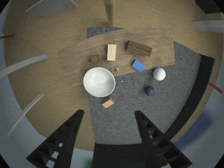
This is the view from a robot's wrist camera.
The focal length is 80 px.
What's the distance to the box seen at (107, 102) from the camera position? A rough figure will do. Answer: 0.45 m.
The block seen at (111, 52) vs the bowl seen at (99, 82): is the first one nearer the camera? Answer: Yep.
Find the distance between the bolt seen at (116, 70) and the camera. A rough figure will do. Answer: 0.40 m.
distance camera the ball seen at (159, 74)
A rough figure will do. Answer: 0.35 m.
